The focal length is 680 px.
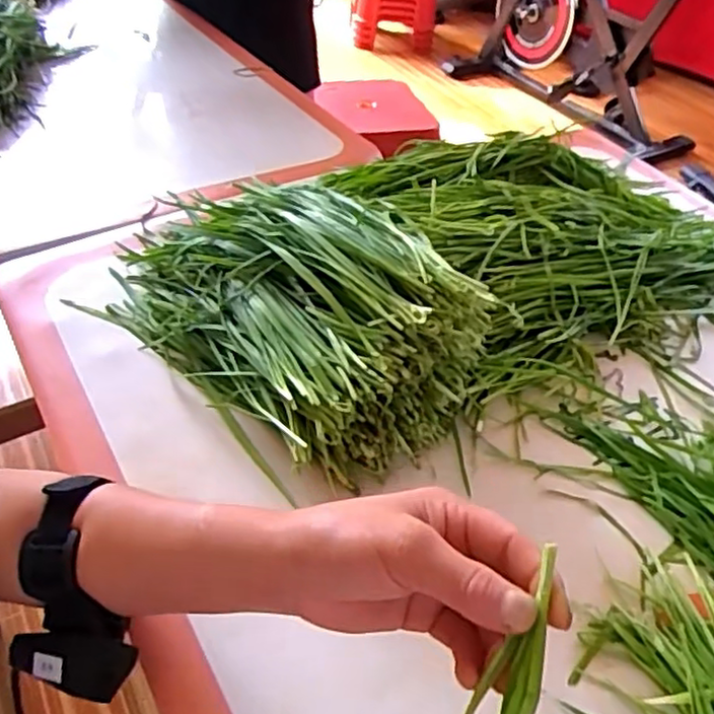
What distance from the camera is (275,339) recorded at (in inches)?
19.86

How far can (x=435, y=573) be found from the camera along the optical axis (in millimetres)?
278

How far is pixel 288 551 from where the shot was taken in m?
0.301

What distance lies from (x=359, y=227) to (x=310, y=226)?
0.140ft

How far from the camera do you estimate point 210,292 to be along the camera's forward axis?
572 mm

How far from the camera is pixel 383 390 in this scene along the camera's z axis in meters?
0.465

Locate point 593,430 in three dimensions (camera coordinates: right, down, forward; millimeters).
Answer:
(191, 59, 548)

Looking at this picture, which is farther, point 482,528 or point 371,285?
point 371,285

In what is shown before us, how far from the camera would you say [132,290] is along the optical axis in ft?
2.016

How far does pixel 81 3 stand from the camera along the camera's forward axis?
1.096m

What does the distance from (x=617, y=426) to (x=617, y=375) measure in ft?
0.214

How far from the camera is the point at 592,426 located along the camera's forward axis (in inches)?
21.76

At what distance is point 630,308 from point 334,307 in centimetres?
29.8

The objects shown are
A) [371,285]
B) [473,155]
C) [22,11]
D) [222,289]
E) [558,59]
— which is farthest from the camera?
[558,59]

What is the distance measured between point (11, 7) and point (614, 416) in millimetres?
917

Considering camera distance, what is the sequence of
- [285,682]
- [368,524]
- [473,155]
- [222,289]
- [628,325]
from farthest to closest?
[473,155] → [628,325] → [222,289] → [285,682] → [368,524]

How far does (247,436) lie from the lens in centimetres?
51.4

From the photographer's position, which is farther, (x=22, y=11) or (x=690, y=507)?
(x=22, y=11)

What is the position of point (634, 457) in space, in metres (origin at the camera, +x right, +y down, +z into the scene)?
(0.216, 0.079, 0.529)

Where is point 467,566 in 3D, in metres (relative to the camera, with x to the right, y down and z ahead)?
(0.045, 0.086, 0.279)

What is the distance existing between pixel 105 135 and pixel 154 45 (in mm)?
203

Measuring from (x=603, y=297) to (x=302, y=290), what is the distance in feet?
0.932

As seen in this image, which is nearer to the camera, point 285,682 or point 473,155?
point 285,682
